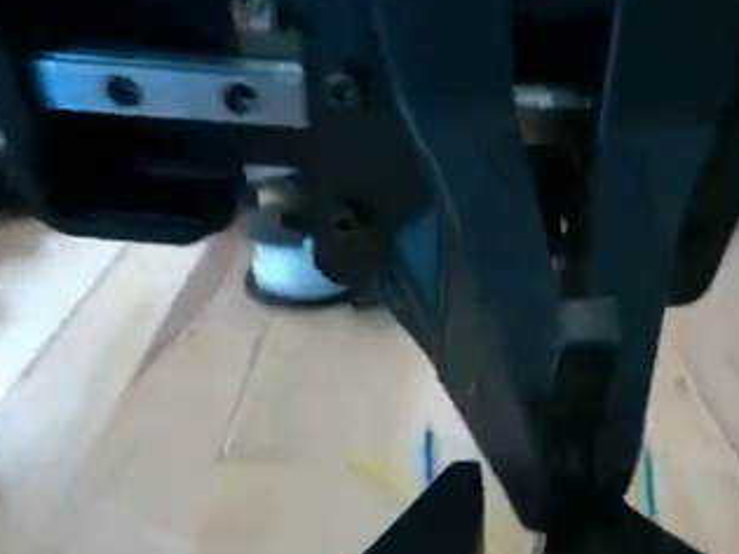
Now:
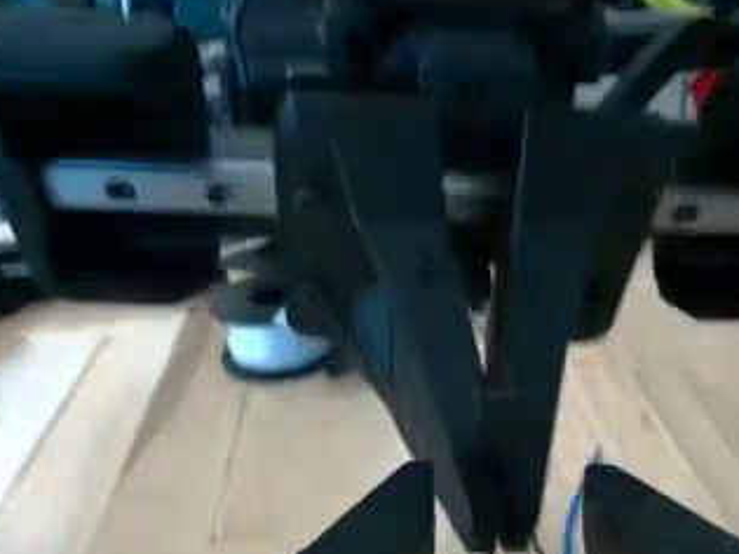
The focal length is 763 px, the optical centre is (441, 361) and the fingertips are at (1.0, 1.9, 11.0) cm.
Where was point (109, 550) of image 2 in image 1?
[113, 457]
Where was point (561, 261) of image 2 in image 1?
[668, 160]
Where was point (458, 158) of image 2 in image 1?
[531, 68]
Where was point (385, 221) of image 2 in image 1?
[442, 107]
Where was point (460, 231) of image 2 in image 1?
[536, 150]
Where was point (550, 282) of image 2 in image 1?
[653, 181]
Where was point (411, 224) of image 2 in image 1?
[475, 110]
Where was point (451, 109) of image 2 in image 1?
out of view
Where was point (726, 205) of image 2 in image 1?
out of view
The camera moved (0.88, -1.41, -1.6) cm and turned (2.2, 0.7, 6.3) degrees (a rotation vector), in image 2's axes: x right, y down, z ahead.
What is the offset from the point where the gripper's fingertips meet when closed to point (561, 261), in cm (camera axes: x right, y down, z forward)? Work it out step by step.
Match in image 1: (668, 160)
Lens distortion: small
Without the rotation = (668, 160) rotated by (-2.2, -0.7, -6.3) degrees = (634, 169)
Shift in y = 169 − 261 = -92 px
Pixels from centre = 169 − 361 = -192 px
Depth = (focal length × move down − pixels from centre × move ahead) / shift = (763 × (-1.41) − (-192) × (-1.6)) / (-92) = (-1075.83 − 307.2) / (-92) = -1383.03 / (-92) = 15.0 cm
Right of the camera = (x − centre x) × depth / focal length = (561 − 441) × 15.0 / 763 = 2.4 cm
Down from the camera = (y − centre y) × depth / focal length = (261 − 361) × 15.0 / 763 = -2.0 cm
Offset = (right, down, depth) − fingertips = (2.4, -2.0, 15.0) − (1.0, 1.9, 11.0) = (1.4, -3.9, 4.0) cm
Between the fingers? no
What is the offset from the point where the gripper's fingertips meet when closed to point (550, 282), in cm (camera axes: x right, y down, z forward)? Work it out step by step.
Match in image 1: (653, 181)
Lens distortion: small
Without the rotation = (653, 181) rotated by (-2.2, -0.7, -6.3) degrees = (622, 191)
Shift in y = 191 − 282 = -91 px
Pixels from centre = 191 − 361 = -170 px
Depth = (focal length × move down − pixels from centre × move ahead) / shift = (763 × (-1.41) − (-170) × (-1.6)) / (-91) = (-1075.83 − 272) / (-91) = -1347.83 / (-91) = 14.8 cm
Right of the camera = (x − centre x) × depth / focal length = (550 − 441) × 14.8 / 763 = 2.1 cm
Down from the camera = (y − centre y) × depth / focal length = (282 − 361) × 14.8 / 763 = -1.5 cm
Offset = (right, down, depth) − fingertips = (2.1, -1.5, 14.8) − (1.0, 1.9, 11.0) = (1.1, -3.4, 3.8) cm
Between the fingers? no
